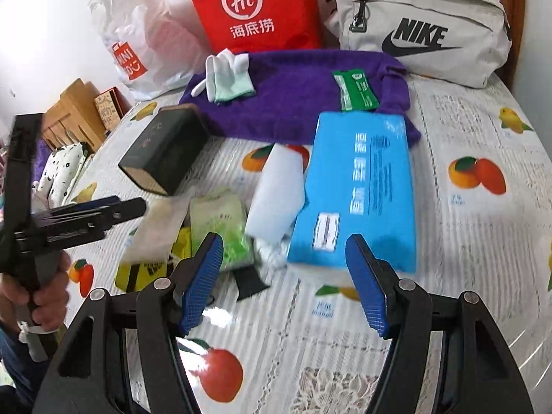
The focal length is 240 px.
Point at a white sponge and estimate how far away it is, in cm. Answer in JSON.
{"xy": [279, 192], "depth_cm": 17.5}
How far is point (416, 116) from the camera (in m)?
0.277
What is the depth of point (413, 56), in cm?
31.5
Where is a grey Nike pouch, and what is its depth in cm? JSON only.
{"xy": [421, 31], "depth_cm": 28.2}
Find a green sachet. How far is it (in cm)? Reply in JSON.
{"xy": [354, 91], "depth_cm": 32.7}
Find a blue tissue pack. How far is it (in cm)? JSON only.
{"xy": [360, 192], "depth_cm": 16.2}
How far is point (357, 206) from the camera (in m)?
0.157
